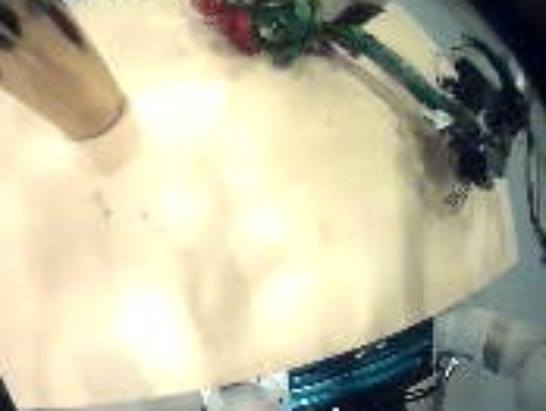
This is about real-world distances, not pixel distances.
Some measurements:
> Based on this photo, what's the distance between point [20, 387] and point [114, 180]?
About 0.395 m.
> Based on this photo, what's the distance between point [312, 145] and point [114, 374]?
About 0.424 m.
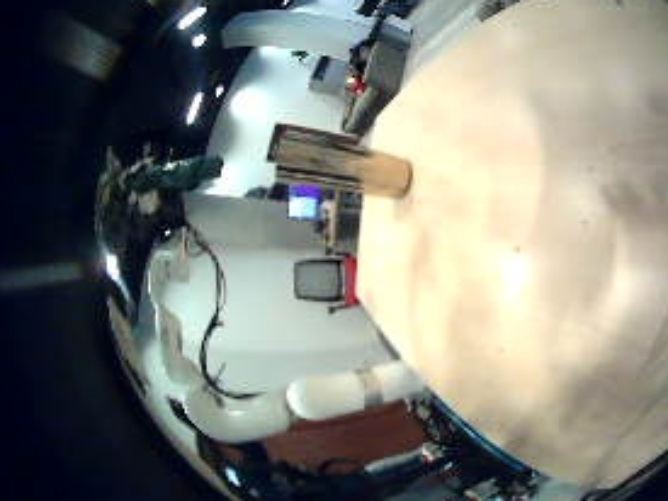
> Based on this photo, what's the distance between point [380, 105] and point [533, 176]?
About 3.228 m.
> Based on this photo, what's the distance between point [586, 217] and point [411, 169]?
About 0.351 m.
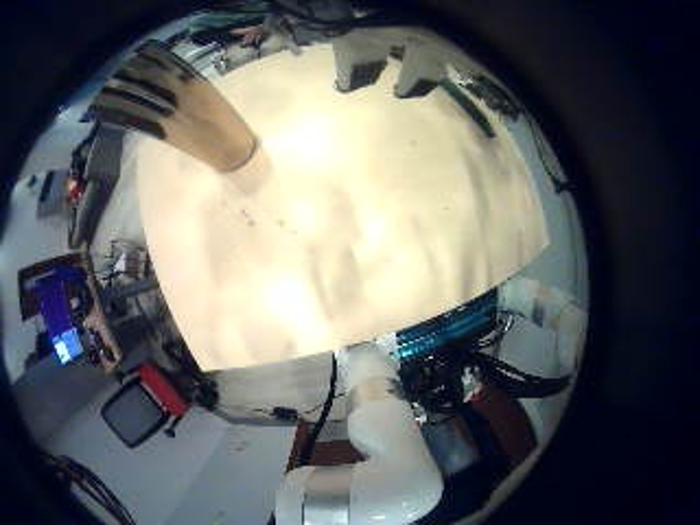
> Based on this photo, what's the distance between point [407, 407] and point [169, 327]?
About 1.866 m.
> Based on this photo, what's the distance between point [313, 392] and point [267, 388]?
About 0.396 m.
